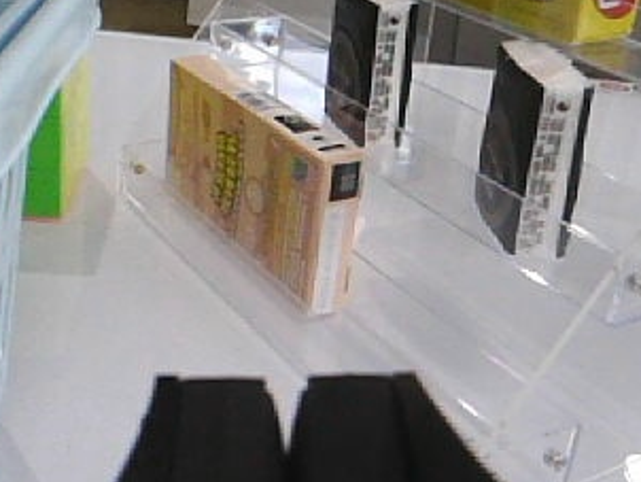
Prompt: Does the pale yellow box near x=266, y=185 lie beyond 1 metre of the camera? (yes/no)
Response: no

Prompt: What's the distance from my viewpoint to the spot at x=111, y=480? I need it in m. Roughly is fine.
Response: Looks like 0.39 metres.

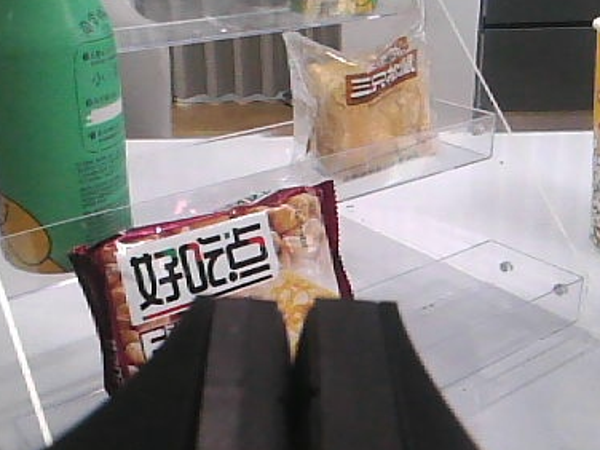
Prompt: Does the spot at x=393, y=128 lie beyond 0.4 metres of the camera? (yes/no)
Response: yes

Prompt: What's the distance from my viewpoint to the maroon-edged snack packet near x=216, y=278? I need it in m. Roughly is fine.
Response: Looks like 0.37 metres.

